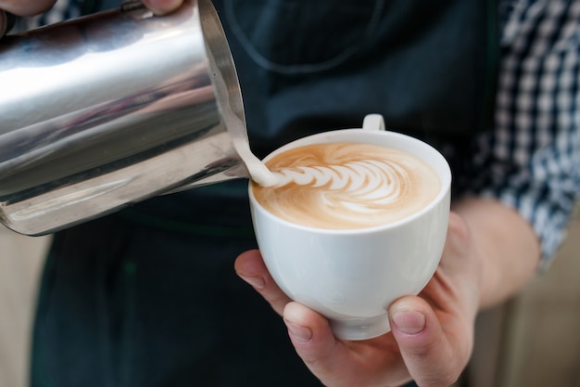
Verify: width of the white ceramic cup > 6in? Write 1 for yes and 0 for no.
0
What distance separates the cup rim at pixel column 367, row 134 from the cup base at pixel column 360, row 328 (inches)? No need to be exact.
4in
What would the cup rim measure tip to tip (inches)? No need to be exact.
4in
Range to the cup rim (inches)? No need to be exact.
18in
